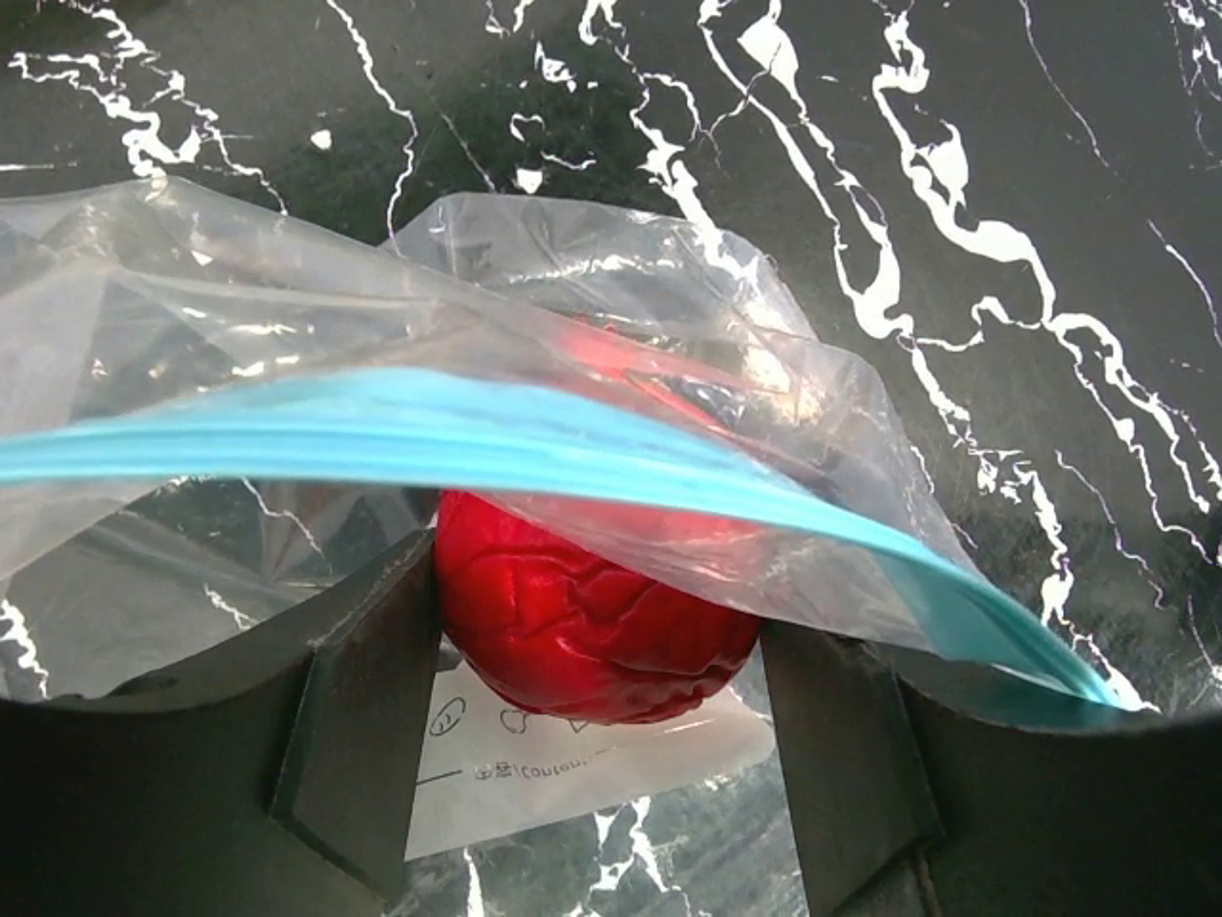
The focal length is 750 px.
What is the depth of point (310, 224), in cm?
17.1
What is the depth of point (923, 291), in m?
0.211
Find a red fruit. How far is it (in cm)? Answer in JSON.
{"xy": [566, 631], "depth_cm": 11.7}
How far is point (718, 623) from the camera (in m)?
0.123
